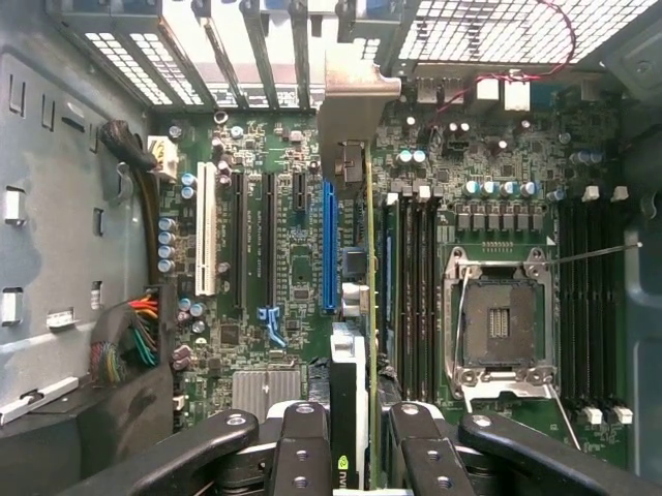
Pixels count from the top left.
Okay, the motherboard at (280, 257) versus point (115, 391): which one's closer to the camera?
Point (115, 391) is closest.

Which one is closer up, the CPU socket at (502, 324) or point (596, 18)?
It's point (596, 18).

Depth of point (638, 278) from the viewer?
10.9 inches, roughly.

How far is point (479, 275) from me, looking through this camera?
10.9 inches, roughly.

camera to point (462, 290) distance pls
About 10.8 inches.

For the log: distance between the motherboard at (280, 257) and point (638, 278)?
About 9.7 inches, straight-line.

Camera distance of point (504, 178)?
11.1 inches from the camera.

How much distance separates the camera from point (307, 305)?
I'd estimate 10.8 inches.

